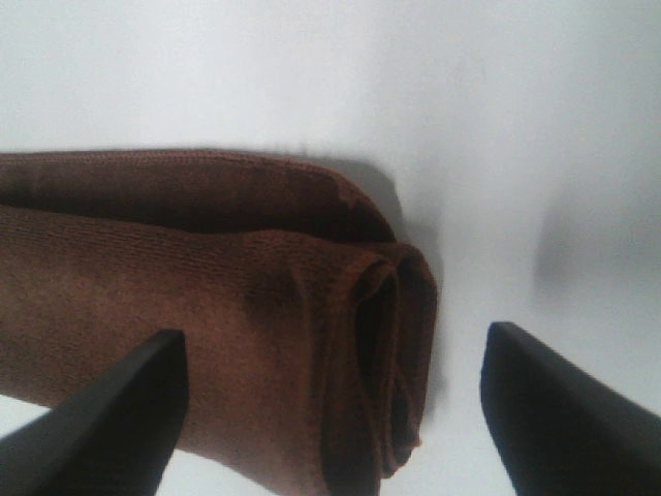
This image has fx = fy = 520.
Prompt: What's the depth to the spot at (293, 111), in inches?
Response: 6.9 in

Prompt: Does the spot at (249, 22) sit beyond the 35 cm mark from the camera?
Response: no

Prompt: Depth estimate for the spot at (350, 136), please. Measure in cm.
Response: 17.0 cm

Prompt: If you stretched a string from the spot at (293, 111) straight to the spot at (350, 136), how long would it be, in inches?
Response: 0.9 in

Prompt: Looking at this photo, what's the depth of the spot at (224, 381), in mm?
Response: 146 mm

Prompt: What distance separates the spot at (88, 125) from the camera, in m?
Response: 0.209 m

